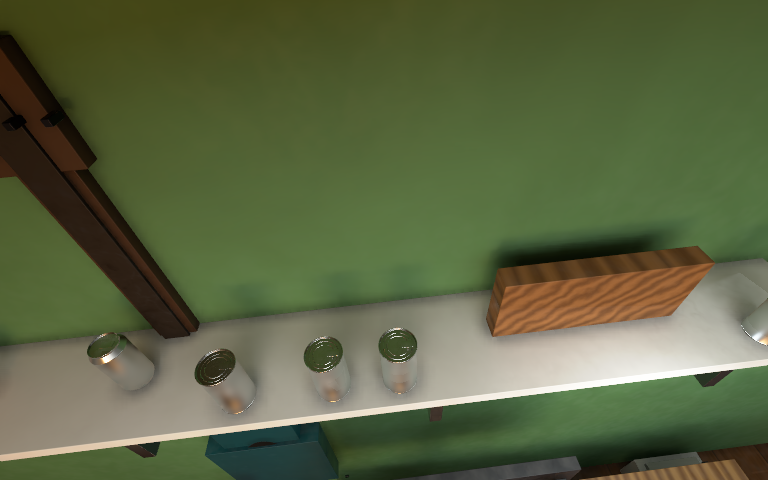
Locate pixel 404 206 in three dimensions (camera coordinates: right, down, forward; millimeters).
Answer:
(40, -66, 704)

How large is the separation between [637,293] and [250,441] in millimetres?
1320

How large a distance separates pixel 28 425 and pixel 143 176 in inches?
23.50

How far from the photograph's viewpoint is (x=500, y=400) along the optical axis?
1.42 metres

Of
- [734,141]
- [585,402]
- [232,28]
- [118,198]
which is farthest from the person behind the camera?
[585,402]

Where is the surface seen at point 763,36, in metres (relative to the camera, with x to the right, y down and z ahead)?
(0.578, -0.310, 0.547)

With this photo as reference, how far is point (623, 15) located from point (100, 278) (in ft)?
3.44

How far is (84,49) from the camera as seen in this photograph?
18.60 inches

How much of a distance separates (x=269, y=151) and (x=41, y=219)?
17.35 inches

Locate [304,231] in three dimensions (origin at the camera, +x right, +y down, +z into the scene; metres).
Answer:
(-0.160, -0.017, 0.723)

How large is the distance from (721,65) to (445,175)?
462 mm

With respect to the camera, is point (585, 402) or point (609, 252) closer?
point (609, 252)

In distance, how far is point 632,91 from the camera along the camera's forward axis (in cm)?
58.7

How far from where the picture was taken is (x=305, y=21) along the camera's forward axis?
47.5 cm

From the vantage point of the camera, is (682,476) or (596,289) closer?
(596,289)

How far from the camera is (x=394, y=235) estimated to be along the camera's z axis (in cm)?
75.5

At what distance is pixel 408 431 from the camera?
1.55 m

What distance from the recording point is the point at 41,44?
46.4 centimetres

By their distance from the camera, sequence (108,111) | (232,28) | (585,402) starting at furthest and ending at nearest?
1. (585,402)
2. (108,111)
3. (232,28)

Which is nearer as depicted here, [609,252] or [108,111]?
[108,111]

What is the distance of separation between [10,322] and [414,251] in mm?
940

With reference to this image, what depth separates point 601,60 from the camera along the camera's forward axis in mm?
548

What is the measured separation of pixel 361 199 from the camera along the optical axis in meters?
0.68
